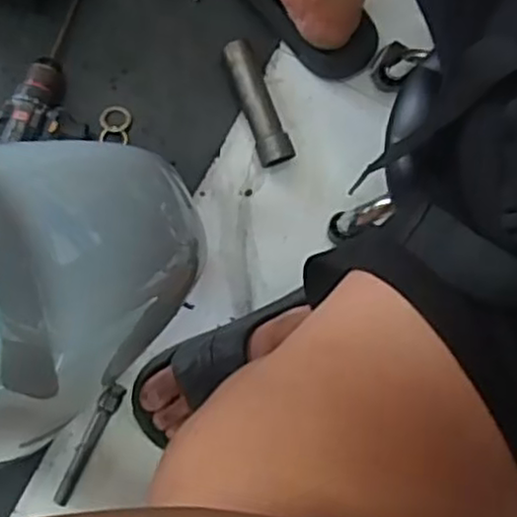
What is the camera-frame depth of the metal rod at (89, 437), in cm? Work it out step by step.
Opposite edges: (119, 384), (54, 504)
True size across the view ≈ 14.2 cm
Apparent size = √((119 - 54)² + (504 - 384)²) = 136 px
Focal length ≈ 700 px
Depth = focal length × true size / apparent size = 700 × 14.2 / 136 = 73.1 cm
